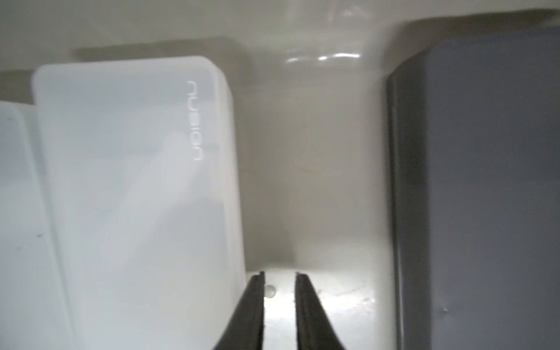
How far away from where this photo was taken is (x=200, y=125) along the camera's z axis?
0.09 metres

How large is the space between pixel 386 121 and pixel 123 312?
0.528 feet

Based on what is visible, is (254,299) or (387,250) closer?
(254,299)

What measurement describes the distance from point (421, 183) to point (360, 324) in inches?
3.07

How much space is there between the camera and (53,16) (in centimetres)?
8.9

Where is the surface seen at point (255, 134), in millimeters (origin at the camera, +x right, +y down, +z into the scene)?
(-12, -18, 96)

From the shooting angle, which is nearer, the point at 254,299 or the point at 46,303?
the point at 254,299

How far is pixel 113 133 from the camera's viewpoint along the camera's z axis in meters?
0.09

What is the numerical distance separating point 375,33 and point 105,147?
135 millimetres

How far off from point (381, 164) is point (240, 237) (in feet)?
0.26

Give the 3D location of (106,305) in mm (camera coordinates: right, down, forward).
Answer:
(-90, 64, 102)

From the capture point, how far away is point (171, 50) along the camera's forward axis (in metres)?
0.09

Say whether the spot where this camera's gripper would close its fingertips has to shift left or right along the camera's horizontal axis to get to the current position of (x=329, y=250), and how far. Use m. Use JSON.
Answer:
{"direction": "right", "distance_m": 0.026}

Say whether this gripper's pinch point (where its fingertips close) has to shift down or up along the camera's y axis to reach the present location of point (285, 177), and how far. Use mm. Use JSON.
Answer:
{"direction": "up", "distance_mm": 49}

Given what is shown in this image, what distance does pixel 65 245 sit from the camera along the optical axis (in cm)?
9.8

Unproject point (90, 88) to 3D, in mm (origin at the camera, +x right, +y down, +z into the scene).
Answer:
(-85, -36, 89)

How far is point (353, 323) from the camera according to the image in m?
0.11

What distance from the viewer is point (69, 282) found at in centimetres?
10.0

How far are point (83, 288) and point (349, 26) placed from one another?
17.7 cm

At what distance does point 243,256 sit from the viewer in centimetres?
10.2

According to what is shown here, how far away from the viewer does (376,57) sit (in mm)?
91

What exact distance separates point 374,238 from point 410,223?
18 millimetres

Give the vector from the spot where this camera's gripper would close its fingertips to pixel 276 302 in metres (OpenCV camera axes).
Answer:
(-0.002, 0.015, 0.011)

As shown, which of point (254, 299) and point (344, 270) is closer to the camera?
point (254, 299)

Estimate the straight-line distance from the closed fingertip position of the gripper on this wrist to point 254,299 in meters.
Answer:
0.02
